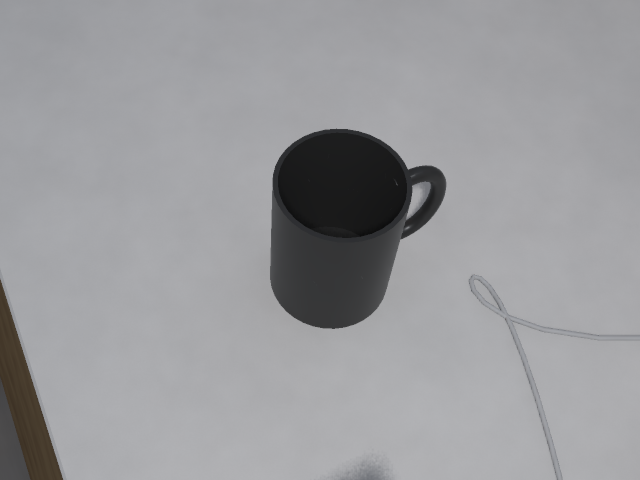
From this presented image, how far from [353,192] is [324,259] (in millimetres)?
84

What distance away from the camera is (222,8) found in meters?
0.68

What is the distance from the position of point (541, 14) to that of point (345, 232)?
0.29 meters

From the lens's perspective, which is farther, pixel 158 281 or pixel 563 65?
pixel 563 65

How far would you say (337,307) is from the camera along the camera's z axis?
50.4cm

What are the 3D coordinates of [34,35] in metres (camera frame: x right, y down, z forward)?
(-0.226, -0.162, 0.649)

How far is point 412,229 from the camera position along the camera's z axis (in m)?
0.54

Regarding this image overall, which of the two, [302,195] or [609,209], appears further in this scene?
[609,209]

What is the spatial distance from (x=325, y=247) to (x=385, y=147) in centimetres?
7.4

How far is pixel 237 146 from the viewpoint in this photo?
60.3 cm

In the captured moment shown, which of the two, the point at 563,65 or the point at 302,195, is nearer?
the point at 302,195

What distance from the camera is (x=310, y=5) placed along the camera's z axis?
687 millimetres

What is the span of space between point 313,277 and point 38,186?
0.22 meters

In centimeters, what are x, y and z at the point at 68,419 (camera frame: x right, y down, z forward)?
(-14.9, 10.6, 48.6)

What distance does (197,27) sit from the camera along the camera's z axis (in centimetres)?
66.5

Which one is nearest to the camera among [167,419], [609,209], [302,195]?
[167,419]

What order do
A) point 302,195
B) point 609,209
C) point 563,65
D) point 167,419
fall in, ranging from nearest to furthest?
point 167,419, point 302,195, point 609,209, point 563,65

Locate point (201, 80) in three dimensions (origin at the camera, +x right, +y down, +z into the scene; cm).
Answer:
(-9.2, -12.3, 63.5)

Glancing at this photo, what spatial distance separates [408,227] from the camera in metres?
0.54

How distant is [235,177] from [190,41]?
0.458 ft

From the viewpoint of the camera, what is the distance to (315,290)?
48.9 centimetres

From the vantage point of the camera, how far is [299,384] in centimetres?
50.7

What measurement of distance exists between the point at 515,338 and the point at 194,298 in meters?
0.21
